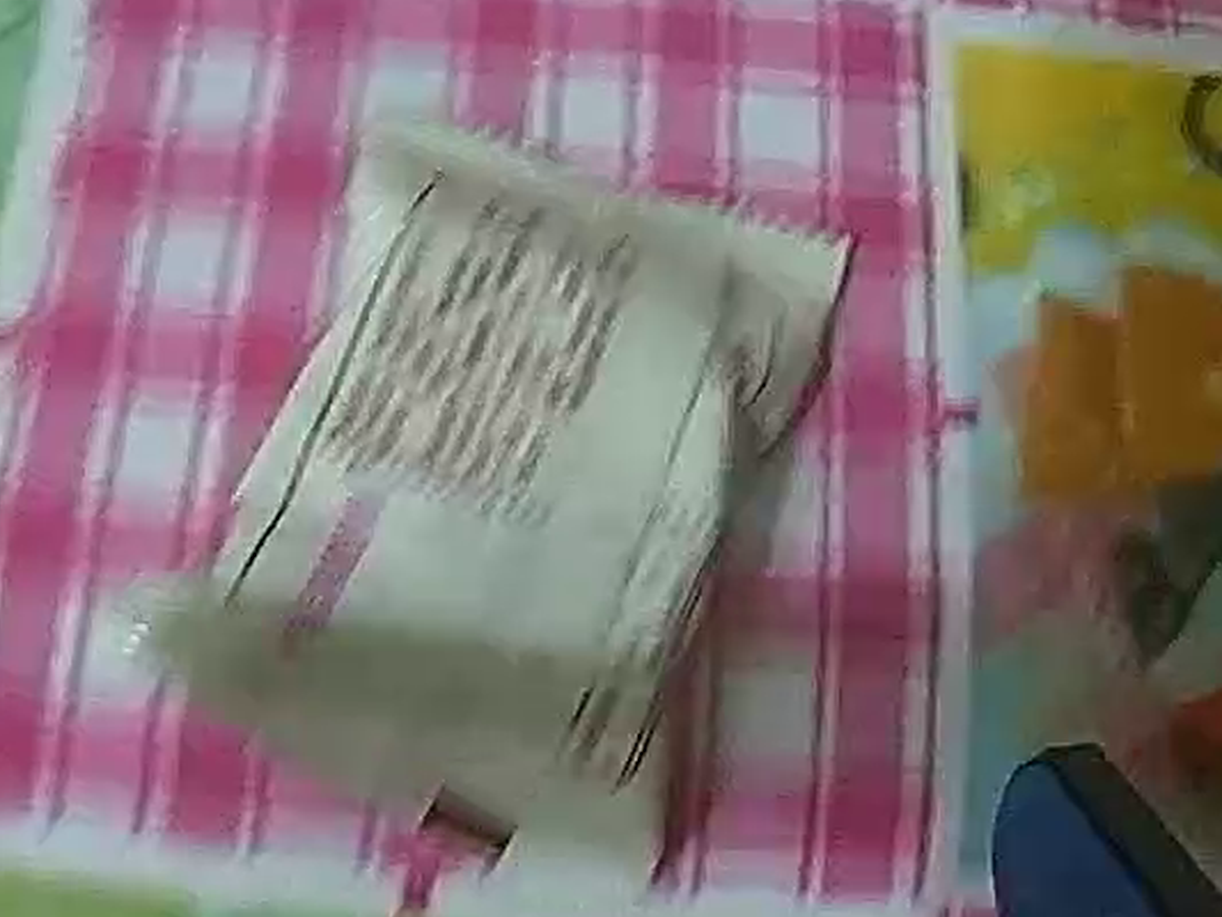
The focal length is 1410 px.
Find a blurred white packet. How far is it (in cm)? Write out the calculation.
Pixel: (523, 475)
Endpoints: (276, 414), (722, 563)
Size in pixels = √((722 − 276)² + (563 − 414)²) = 470 px
Actual size ≈ 5.3 cm
Depth = focal length × actual size / size in pixels = 1410 × 5.3 / 470 = 15.9 cm
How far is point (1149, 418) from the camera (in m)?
0.172
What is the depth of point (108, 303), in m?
0.189
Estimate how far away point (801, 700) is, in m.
0.163
